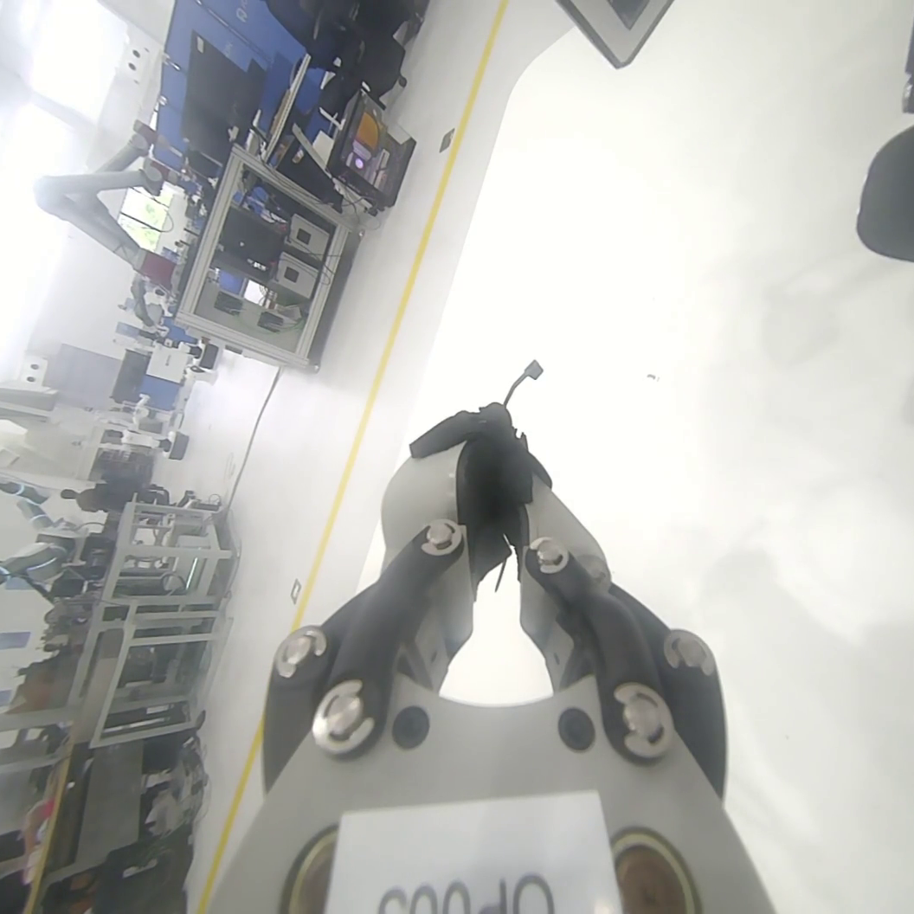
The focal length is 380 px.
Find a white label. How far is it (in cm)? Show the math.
Location: (466, 852)
Opposite edges: (333, 852), (611, 852)
Size in the image = 611 - 333 = 278 px
Physical size ≈ 3.7 cm
Distance from the camera = focal length · physical size / size in the image = 380 · 3.7 / 278 = 5.1 cm
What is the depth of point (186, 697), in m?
3.399
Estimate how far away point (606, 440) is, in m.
0.352
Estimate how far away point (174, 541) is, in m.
3.598
